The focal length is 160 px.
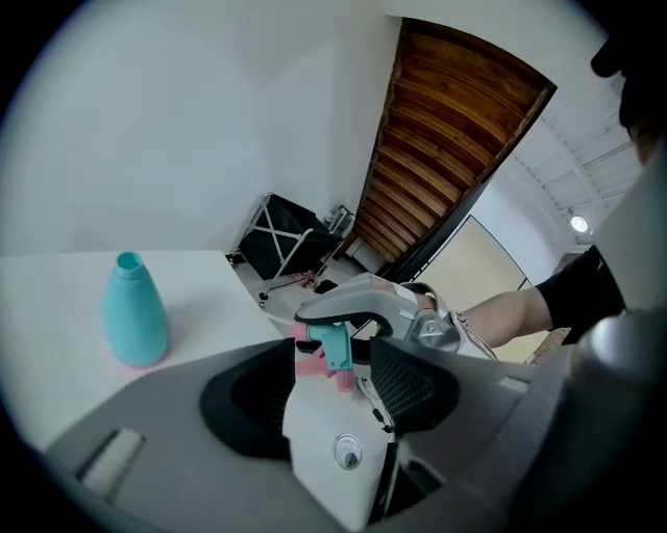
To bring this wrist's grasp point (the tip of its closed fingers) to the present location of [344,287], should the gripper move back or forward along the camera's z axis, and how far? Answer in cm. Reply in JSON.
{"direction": "forward", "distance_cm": 2.7}

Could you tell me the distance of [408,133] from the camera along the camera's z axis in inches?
52.77

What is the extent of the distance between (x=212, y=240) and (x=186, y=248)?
8.14 inches

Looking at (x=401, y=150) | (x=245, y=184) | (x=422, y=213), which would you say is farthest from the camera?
(x=422, y=213)

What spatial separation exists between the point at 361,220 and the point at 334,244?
1757mm

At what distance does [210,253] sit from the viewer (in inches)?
12.85

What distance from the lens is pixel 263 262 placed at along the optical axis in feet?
3.94

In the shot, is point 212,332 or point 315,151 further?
point 315,151

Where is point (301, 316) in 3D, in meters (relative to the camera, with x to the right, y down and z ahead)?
(-0.028, 0.050, 0.137)

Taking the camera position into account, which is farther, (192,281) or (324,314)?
(192,281)

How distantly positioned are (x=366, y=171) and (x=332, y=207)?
28.61 inches

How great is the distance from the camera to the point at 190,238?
87.2cm

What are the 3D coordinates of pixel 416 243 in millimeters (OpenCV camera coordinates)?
(1381, -308, 2393)

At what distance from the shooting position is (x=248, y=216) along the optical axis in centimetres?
117.0

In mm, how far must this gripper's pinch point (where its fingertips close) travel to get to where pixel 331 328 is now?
26

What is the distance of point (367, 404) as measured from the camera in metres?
1.04

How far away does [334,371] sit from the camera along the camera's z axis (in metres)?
0.14

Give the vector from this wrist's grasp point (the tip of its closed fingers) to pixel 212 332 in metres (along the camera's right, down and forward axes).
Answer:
(-0.203, 0.062, 0.096)

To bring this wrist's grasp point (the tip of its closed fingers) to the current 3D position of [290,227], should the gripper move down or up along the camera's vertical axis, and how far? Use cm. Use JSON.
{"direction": "up", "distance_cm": 30.6}

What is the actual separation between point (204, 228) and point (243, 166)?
51.3cm

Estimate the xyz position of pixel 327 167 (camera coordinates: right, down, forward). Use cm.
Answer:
(-4.6, -95.4, 143.8)

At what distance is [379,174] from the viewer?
207.0 cm

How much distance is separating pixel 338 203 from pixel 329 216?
23.4 centimetres

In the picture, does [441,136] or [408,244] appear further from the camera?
[408,244]

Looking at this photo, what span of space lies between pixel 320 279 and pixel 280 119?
1848mm

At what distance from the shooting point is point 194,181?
656 millimetres

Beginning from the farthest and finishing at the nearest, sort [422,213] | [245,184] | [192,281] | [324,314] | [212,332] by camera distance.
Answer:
[422,213] > [245,184] > [192,281] > [212,332] > [324,314]
